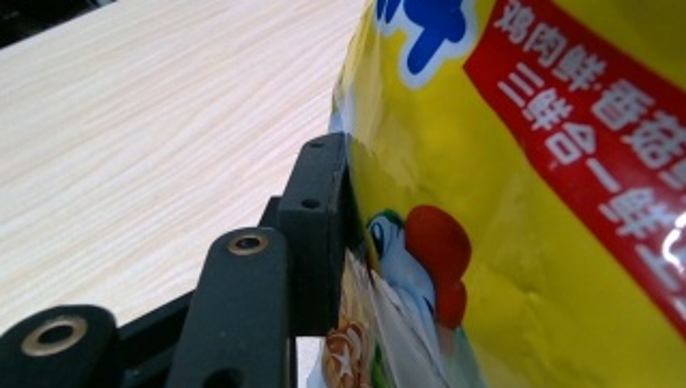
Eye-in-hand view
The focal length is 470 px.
Query: what is distance of the pouch at <618, 163> to the camera
Result: around 4.7 cm
Query: What distance separates the spot at <35, 86> from the camera?
Result: around 37.3 cm
Query: Which one is more in the foreground, the spot at <61, 239> or the spot at <395, 191>?
Result: the spot at <395, 191>
Query: State how much farther from the camera the spot at <3, 31> is than the spot at <228, 219>.
Result: around 114.3 cm
